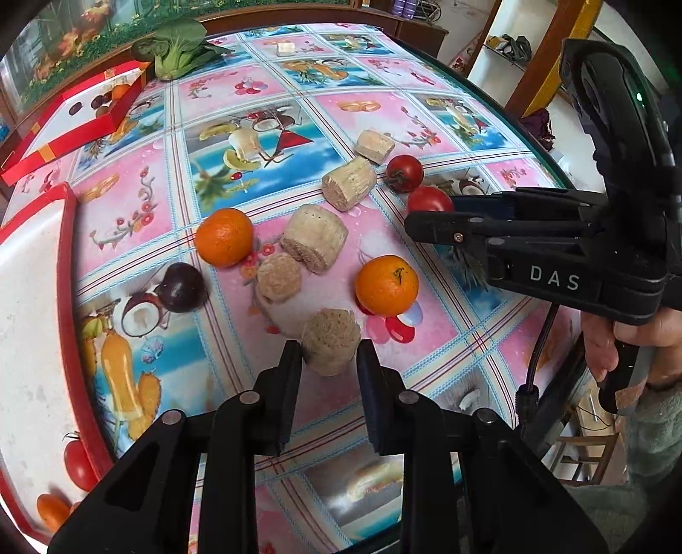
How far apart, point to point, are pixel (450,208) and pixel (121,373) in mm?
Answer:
230 millimetres.
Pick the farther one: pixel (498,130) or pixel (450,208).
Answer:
Pixel (498,130).
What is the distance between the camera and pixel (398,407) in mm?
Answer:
74 millimetres.
